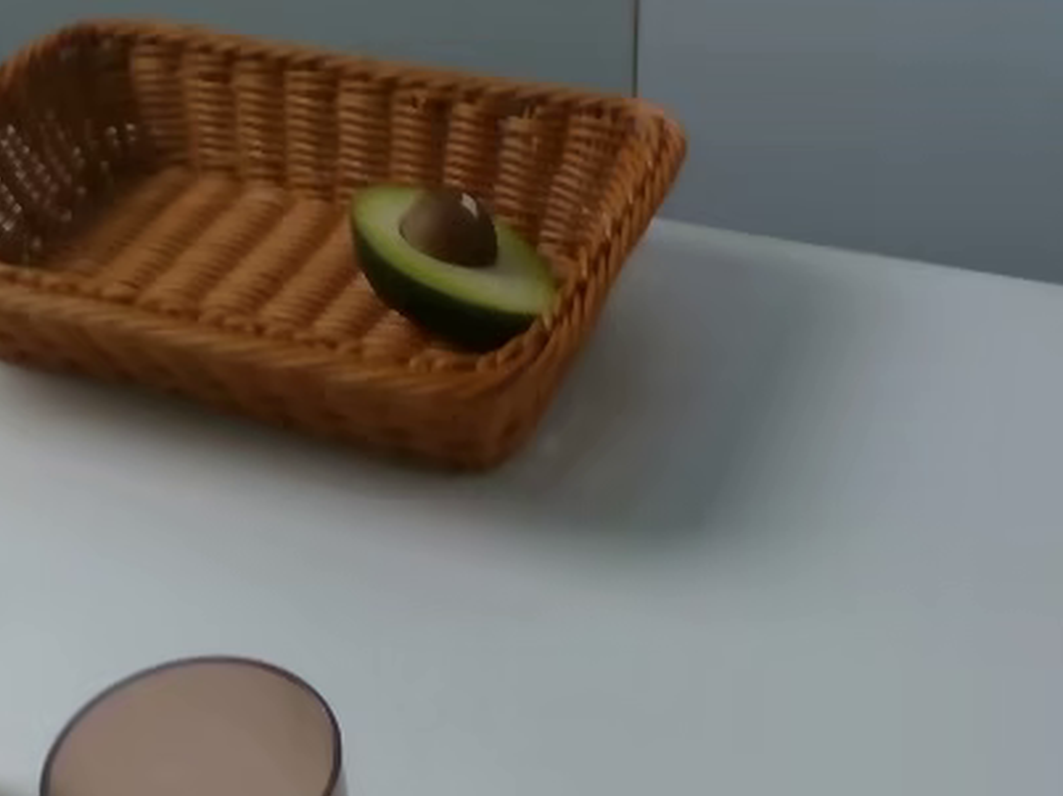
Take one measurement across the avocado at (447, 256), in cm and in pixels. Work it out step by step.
Actual size ~ 4.8 cm
Edges: (403, 310), (486, 210)
Size in the image = sqrt((486 - 403)**2 + (310 - 210)**2) = 130 px
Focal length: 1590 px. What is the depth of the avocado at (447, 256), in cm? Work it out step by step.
Depth = focal length * actual size / size in the image = 1590 * 4.8 / 130 = 58.7 cm
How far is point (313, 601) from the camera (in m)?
0.537
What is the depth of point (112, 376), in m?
0.607
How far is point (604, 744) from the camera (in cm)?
49.2
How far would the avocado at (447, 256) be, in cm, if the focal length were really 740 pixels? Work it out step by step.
Depth = focal length * actual size / size in the image = 740 * 4.8 / 130 = 27.3 cm
